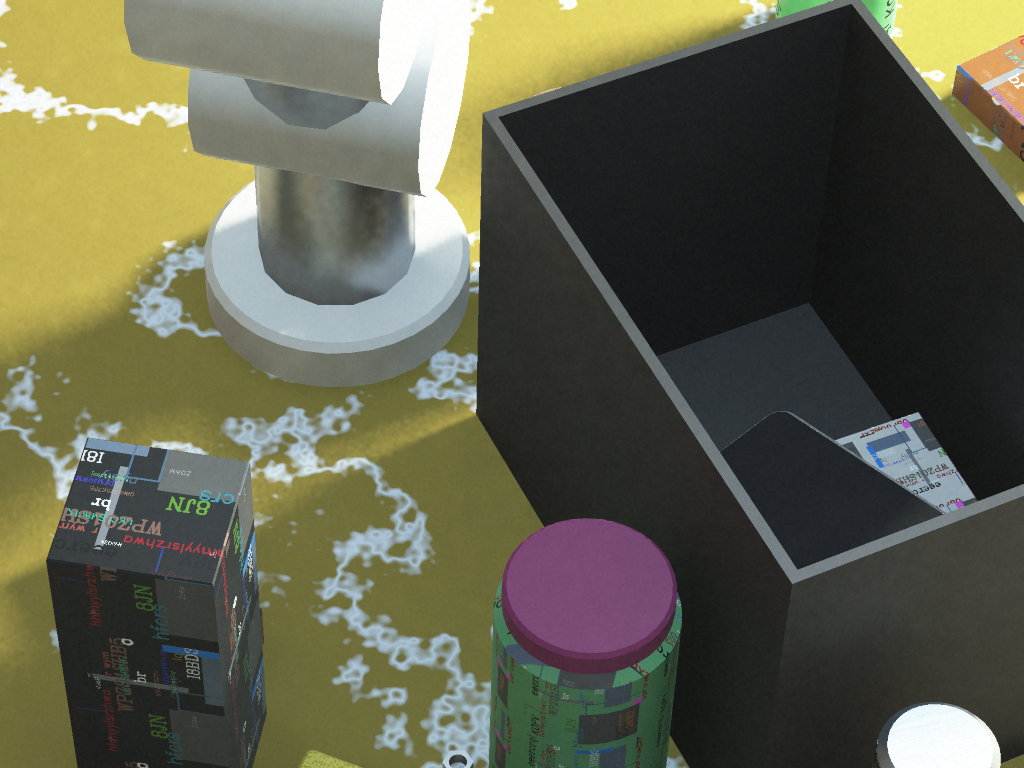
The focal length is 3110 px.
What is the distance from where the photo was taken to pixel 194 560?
4.296 feet

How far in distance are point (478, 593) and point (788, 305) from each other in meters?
0.250

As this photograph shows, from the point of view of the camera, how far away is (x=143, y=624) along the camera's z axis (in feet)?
4.370

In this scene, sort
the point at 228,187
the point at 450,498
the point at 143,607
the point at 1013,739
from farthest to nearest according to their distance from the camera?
1. the point at 228,187
2. the point at 450,498
3. the point at 1013,739
4. the point at 143,607

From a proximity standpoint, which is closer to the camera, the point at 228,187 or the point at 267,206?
the point at 267,206

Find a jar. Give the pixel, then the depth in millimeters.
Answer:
(584, 650), 1335 millimeters

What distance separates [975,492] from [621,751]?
0.268 meters

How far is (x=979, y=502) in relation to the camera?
1.307m

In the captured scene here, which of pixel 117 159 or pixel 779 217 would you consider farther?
pixel 117 159

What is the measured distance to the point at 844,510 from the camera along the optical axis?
1447mm

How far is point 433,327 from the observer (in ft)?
5.315

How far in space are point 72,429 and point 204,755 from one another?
26.3 cm

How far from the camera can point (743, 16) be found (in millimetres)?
1817

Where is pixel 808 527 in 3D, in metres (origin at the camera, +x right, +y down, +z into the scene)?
(0.138, 0.067, 1.447)

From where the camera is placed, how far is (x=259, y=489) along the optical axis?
1.582m

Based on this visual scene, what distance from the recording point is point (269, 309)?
161.5 centimetres

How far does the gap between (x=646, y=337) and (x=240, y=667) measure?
0.335 meters

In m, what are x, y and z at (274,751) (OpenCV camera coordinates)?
(-0.113, 0.175, 1.480)
